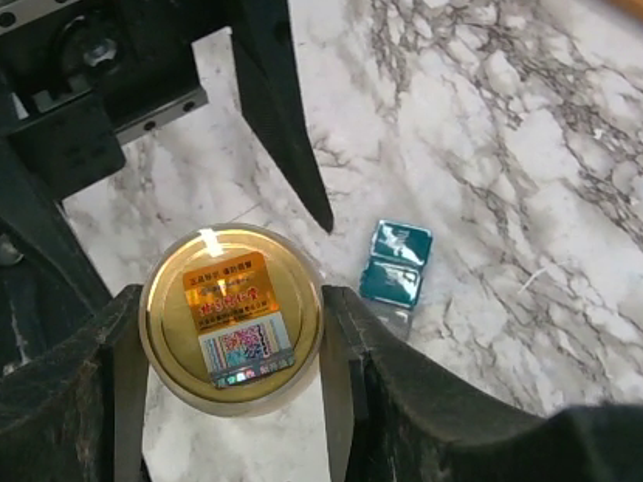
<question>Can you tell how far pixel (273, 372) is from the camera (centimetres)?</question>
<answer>13</answer>
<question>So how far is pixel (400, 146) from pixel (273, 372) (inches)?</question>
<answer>14</answer>
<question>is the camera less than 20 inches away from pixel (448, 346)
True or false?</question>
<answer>True</answer>
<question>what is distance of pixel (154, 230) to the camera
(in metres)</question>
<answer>0.48</answer>
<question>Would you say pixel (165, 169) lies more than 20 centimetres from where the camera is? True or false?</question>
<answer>True</answer>
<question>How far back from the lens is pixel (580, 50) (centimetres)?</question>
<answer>48</answer>
